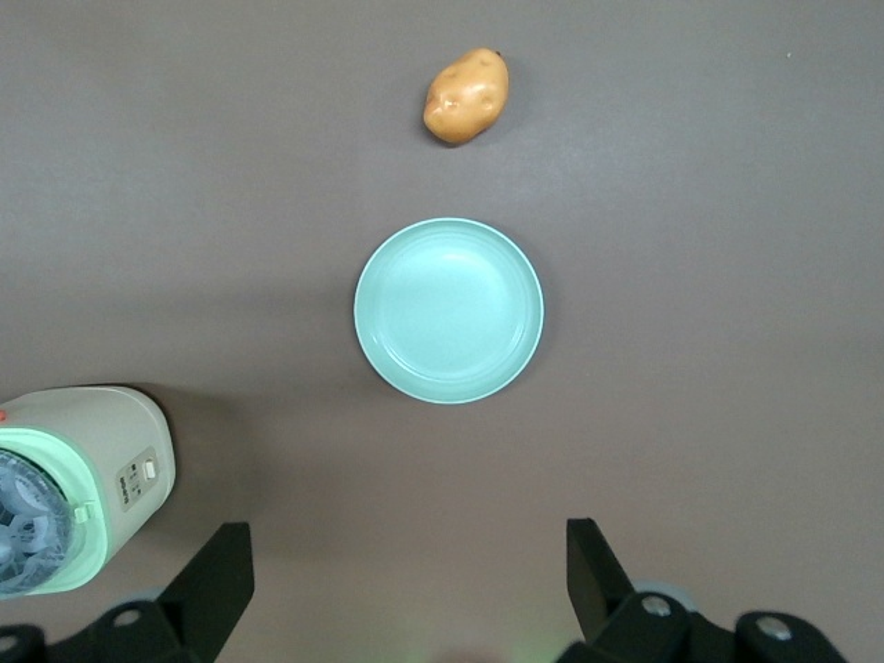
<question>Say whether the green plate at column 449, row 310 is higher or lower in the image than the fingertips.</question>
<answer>Higher.</answer>
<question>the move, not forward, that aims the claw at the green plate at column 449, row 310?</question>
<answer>Right by 0.009 meters, then up by 0.023 meters.</answer>
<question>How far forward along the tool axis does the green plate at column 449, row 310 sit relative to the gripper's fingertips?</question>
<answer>0.428 meters.</answer>
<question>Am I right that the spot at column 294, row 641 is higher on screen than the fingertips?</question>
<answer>No.</answer>
